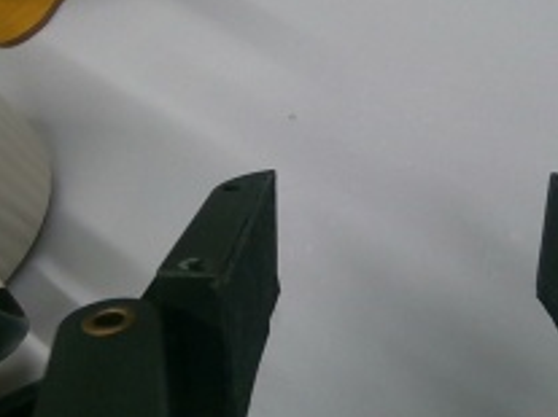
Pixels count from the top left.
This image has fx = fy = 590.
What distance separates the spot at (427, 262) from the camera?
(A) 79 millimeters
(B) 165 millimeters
B
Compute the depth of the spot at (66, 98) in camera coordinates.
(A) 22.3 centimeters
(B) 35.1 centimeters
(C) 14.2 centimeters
A
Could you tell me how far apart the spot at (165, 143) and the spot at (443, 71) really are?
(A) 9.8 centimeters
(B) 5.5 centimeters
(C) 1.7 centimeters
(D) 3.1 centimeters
A
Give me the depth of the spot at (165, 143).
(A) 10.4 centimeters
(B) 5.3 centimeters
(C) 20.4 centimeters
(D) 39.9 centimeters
C
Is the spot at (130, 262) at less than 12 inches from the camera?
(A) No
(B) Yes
B
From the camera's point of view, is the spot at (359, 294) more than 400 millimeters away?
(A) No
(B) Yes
A
